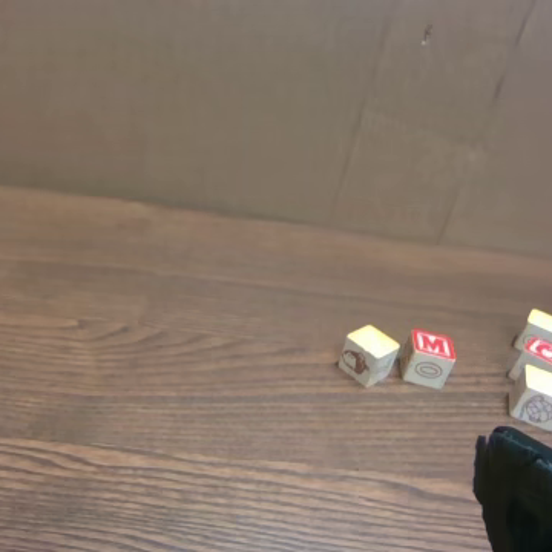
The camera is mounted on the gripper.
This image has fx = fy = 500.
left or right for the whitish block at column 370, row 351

Right.

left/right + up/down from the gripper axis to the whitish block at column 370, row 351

114 millimeters to the right, 136 millimeters down.

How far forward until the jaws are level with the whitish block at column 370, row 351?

Roughly 231 millimeters.

